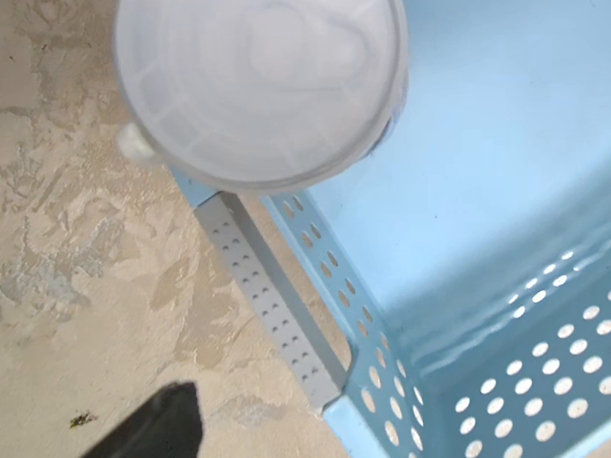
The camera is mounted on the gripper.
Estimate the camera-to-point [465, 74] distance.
approximately 9.1in

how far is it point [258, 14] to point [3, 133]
approximately 8.7in

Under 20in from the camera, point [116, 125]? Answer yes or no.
yes

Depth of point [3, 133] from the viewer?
approximately 11.3in

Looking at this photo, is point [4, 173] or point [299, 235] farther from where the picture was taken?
point [4, 173]

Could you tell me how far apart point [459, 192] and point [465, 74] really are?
approximately 2.2in

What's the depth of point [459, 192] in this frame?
approximately 9.5in

